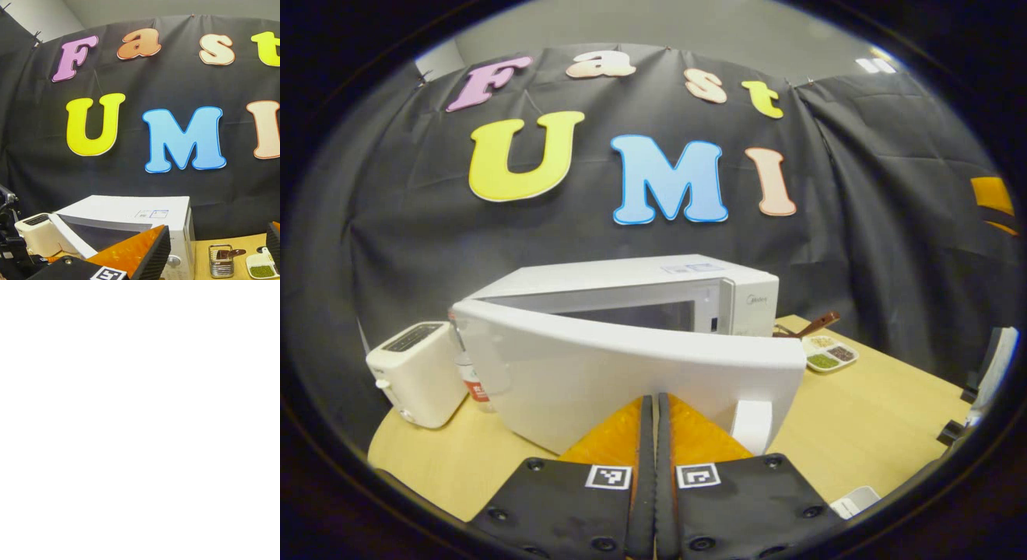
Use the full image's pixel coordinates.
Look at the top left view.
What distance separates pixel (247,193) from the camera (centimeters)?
Approximately 68.1 cm.
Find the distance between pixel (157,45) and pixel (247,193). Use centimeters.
Approximately 94.5 cm.
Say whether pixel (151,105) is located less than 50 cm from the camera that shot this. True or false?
False.
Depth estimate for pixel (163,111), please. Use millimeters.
Approximately 832 mm.
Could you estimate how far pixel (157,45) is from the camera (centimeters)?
Approximately 90.1 cm.
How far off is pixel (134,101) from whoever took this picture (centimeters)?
Approximately 87.3 cm.
